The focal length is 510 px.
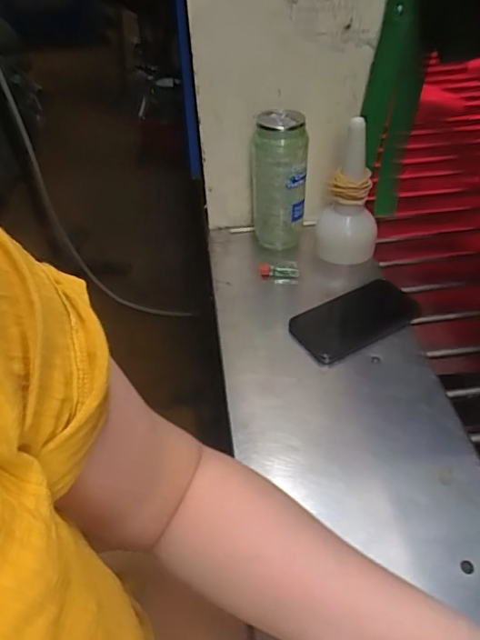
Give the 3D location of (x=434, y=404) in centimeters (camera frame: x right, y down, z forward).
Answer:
(20.9, 9.1, 54.5)

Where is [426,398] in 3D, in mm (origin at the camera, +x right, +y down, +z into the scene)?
(203, 85, 549)

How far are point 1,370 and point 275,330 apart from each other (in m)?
0.466

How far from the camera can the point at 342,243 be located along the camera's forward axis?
705mm

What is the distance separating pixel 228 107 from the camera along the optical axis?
645 mm

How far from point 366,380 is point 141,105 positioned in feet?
7.366

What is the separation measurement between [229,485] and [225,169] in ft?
1.600

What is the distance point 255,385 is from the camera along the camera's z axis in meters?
0.569

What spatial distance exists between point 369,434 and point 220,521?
9.56 inches

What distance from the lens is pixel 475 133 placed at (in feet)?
3.826

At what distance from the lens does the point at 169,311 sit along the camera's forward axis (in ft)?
5.783

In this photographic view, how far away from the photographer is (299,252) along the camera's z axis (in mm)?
748

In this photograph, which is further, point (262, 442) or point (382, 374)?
point (382, 374)

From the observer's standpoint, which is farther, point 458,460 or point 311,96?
point 311,96

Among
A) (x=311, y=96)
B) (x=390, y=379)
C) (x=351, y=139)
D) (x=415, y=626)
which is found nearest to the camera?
(x=415, y=626)

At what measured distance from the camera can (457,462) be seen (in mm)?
496

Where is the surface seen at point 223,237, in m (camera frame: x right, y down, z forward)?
(-0.026, -0.128, 0.788)

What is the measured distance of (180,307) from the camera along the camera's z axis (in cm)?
174.2

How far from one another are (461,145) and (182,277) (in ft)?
3.508

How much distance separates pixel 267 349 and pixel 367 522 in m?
0.231

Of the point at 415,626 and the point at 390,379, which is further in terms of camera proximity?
the point at 390,379

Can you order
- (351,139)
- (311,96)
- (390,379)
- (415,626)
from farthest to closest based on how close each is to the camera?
(311,96) → (351,139) → (390,379) → (415,626)

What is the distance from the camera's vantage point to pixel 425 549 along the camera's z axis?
43.3cm
